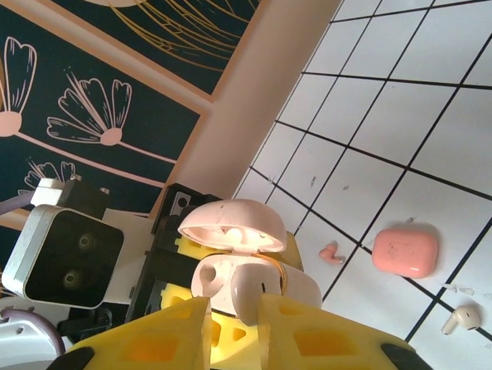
If only the left half of the picture were blacked out, would the pink case at (404,253) be mostly blacked out too?
Answer:
No.
Suppose the image is cut in two down the middle and only the right piece is saved. Is the tiny pale earbud at (465,316) in the saved piece?
Answer:
Yes.
